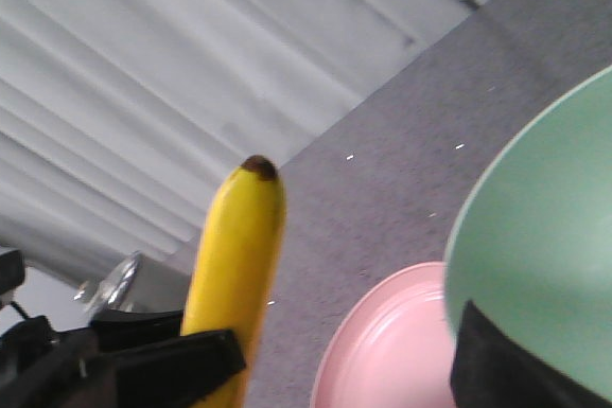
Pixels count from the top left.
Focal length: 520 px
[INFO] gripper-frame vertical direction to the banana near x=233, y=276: down
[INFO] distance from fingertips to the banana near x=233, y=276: 123 millimetres
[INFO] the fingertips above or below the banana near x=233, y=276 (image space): below
